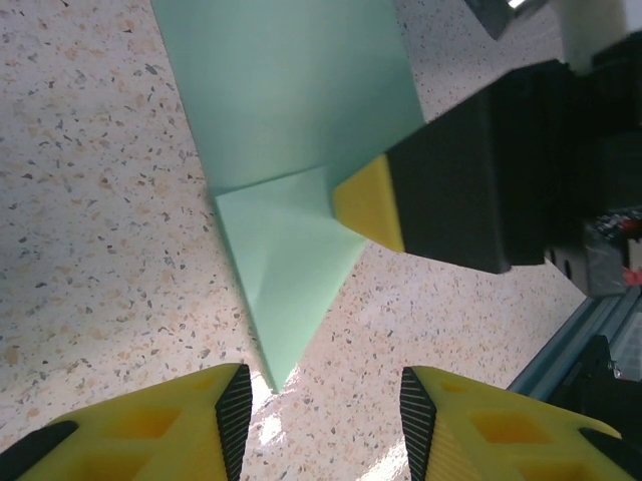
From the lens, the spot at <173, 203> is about 16 cm away.
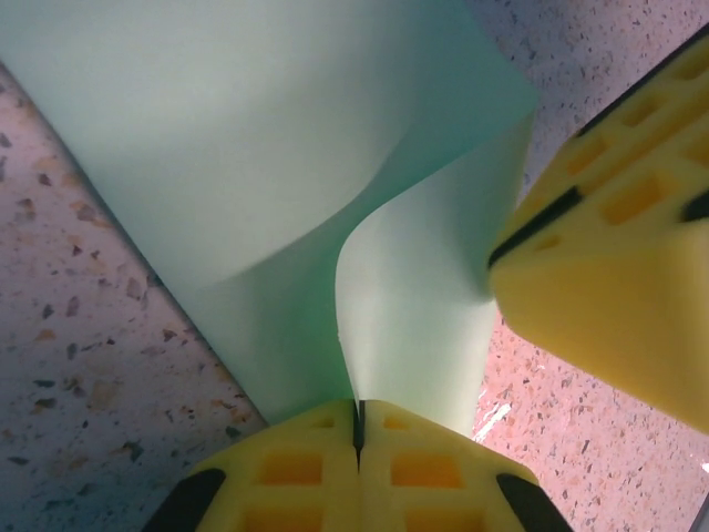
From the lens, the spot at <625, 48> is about 15 cm away.
